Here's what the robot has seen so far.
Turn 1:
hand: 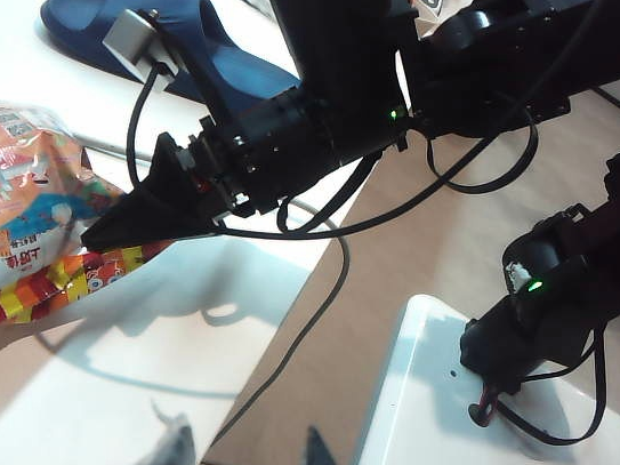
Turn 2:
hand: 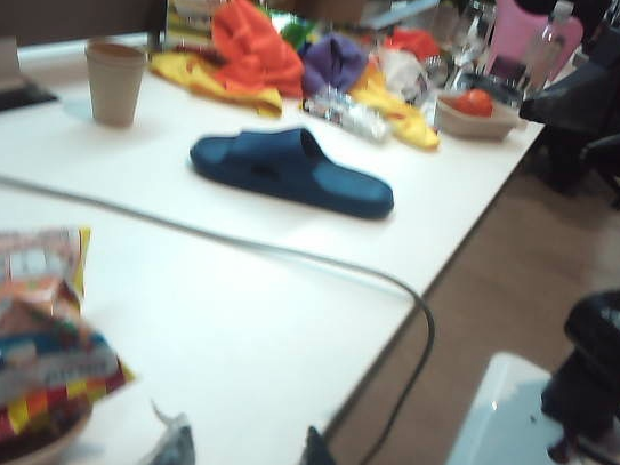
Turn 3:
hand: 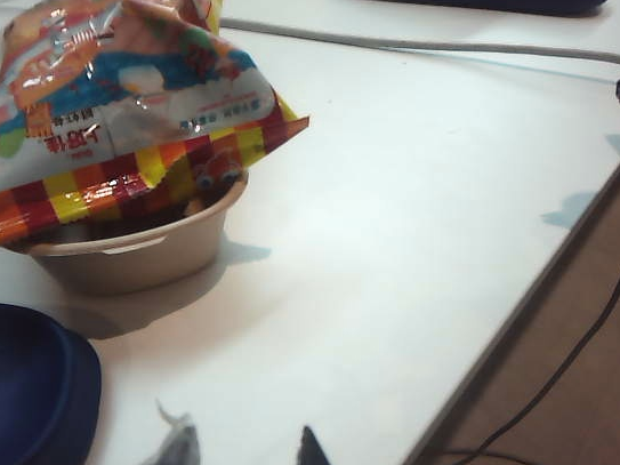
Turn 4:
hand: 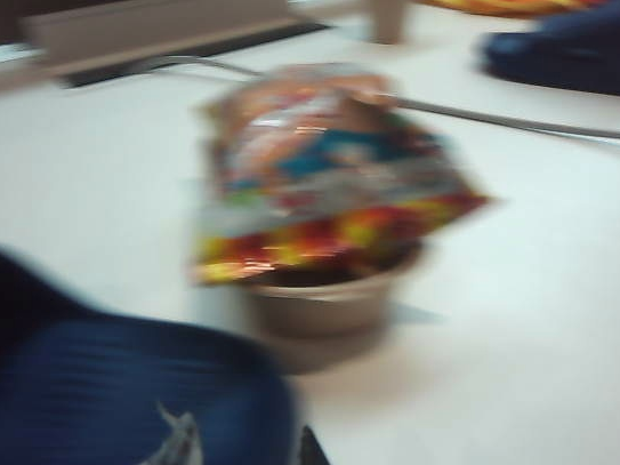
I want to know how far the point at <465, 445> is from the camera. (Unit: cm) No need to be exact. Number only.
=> 22
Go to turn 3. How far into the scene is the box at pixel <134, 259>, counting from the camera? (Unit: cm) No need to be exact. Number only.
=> 21
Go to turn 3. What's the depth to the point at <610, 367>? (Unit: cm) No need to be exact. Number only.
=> 111
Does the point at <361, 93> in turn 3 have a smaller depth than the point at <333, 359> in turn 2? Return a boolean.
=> True
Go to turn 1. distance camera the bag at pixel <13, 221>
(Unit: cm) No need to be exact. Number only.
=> 25
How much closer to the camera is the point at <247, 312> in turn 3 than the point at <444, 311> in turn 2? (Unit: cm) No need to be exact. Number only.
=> 155
